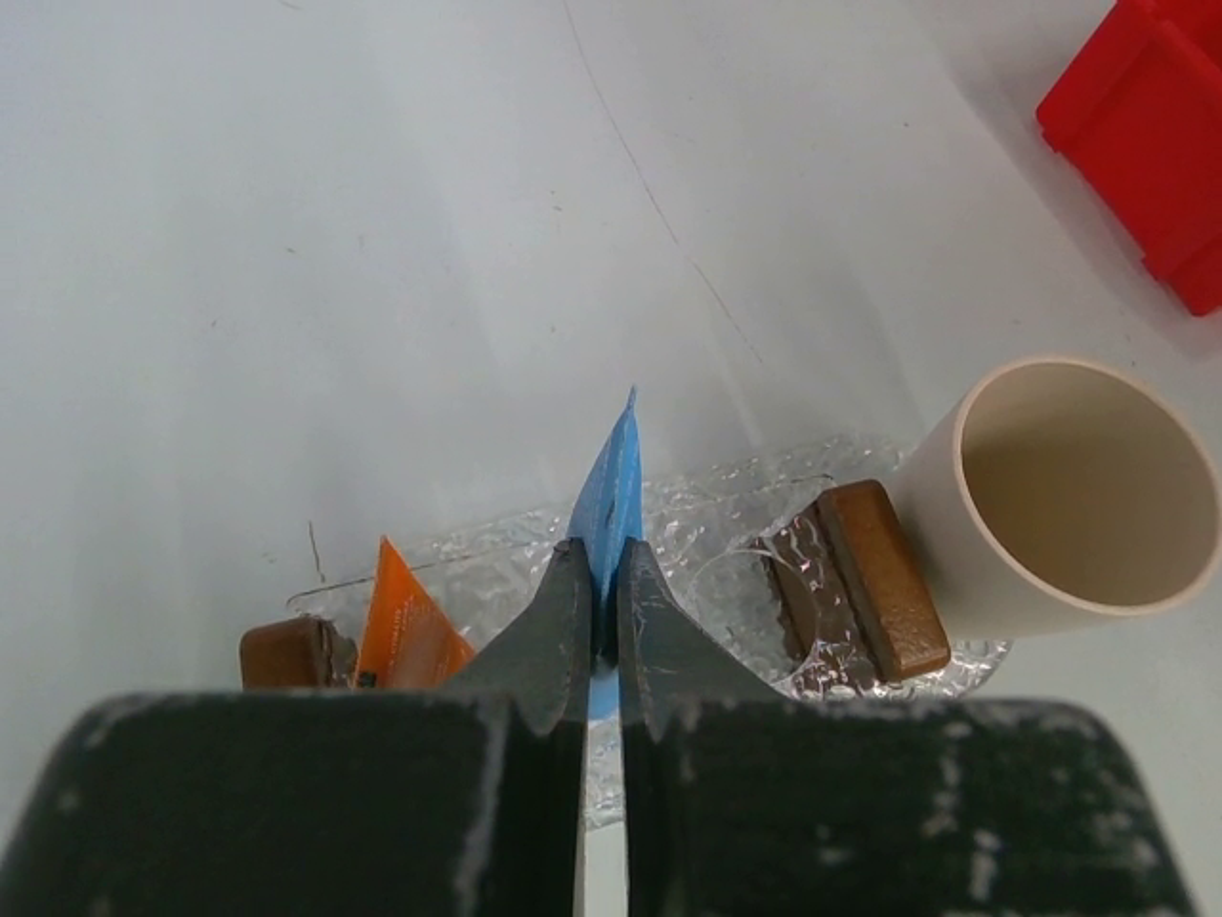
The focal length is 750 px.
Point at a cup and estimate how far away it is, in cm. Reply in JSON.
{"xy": [1058, 505], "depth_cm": 25.4}
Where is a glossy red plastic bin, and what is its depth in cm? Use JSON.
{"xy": [1131, 113], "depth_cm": 36.4}
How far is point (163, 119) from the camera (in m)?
0.363
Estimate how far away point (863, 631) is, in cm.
21.7
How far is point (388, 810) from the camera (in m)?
0.032
